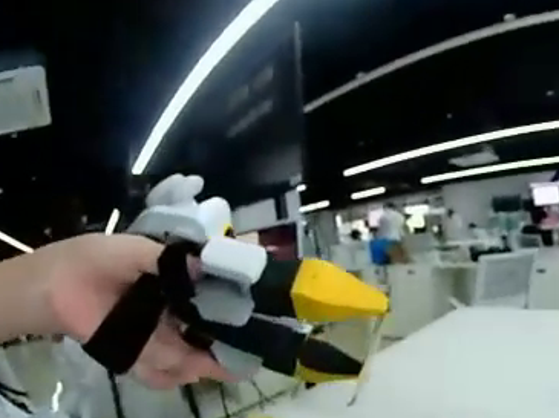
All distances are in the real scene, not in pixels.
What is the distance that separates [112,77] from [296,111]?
9.025 ft

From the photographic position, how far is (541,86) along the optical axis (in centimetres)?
275.7

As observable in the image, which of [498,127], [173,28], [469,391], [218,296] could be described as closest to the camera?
[218,296]

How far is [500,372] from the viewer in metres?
0.483

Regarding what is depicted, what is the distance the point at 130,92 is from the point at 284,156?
9.486ft

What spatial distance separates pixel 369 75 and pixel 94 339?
135.93 inches

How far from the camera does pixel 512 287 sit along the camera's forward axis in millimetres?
1504

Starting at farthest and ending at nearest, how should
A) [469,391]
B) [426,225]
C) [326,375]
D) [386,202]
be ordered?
[386,202] > [426,225] > [469,391] > [326,375]

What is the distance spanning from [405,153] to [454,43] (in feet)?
8.410

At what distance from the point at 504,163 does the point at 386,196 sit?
2190 millimetres

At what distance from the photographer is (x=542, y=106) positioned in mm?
3130

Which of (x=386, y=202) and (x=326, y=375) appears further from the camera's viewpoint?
(x=386, y=202)

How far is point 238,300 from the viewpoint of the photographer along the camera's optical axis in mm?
178

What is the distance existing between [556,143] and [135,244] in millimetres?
5701

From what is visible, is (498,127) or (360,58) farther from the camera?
(498,127)

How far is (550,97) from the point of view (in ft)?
9.496

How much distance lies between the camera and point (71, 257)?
6.88 inches

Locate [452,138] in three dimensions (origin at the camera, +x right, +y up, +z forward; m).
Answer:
(2.572, 1.195, 4.396)

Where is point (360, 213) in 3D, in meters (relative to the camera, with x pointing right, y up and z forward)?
(1.405, -0.067, 5.506)

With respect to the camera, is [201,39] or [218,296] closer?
[218,296]

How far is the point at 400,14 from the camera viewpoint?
7.454ft

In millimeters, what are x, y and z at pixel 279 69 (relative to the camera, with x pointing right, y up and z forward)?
(-11, 296, 640)

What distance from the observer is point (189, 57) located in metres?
2.556
